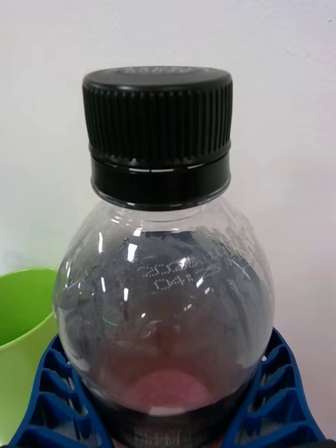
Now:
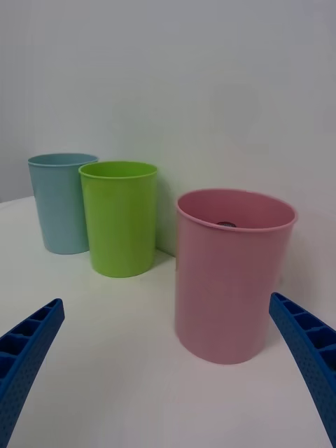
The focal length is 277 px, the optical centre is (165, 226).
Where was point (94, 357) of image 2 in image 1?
out of view
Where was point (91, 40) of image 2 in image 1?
out of view
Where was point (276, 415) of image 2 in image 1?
out of view
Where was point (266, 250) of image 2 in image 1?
out of view
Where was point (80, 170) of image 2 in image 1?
out of view
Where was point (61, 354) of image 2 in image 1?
out of view
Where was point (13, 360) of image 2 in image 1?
on the gripper
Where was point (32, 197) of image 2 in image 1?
out of view
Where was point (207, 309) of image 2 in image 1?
out of view
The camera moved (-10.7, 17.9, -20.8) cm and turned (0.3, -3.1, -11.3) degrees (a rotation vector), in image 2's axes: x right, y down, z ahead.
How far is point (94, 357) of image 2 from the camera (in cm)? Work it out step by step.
In image 1: out of view, so can't triangulate
Depth by eye: about 40.9 cm
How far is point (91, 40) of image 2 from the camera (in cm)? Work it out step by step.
In image 1: out of view, so can't triangulate
Depth by eye: about 65.0 cm
